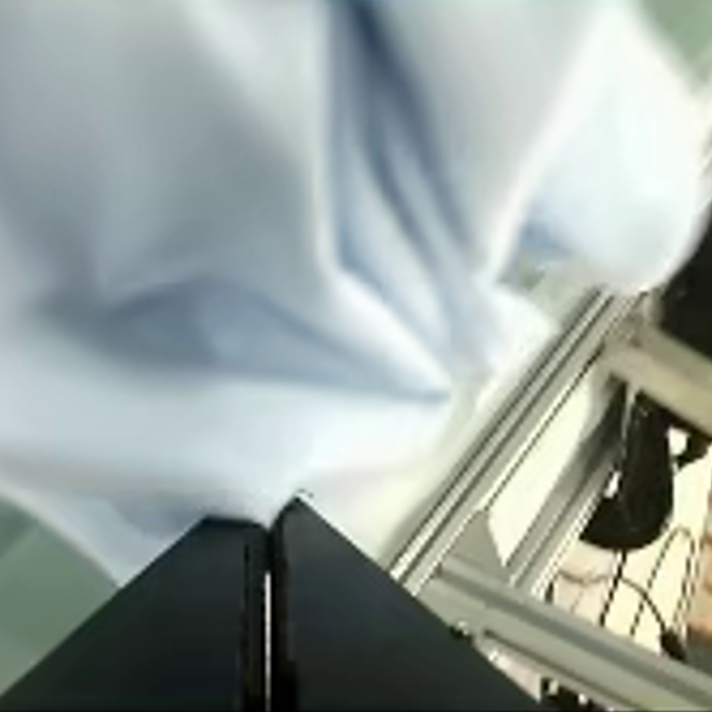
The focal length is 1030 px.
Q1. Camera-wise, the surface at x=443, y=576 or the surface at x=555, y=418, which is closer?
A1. The surface at x=443, y=576 sits closer.

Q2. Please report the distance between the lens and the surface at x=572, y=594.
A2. Around 27.3 inches.

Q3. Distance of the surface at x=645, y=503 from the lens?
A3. Estimated at 25.6 inches.

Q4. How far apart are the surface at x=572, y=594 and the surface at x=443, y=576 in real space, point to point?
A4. Best guess: 11.0 inches.

